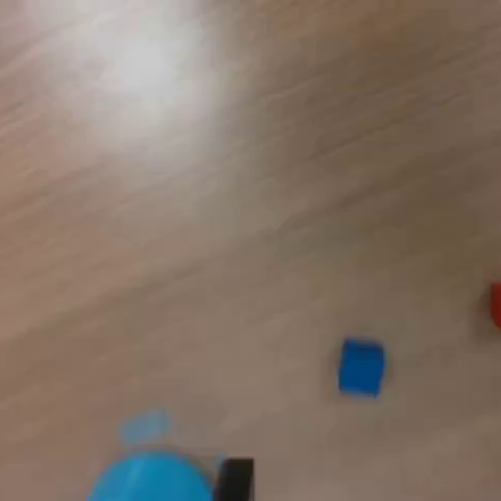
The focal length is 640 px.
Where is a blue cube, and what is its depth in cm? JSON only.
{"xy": [363, 357], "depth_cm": 38.8}
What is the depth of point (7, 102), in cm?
38.9
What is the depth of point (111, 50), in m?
0.381
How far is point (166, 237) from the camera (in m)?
0.402
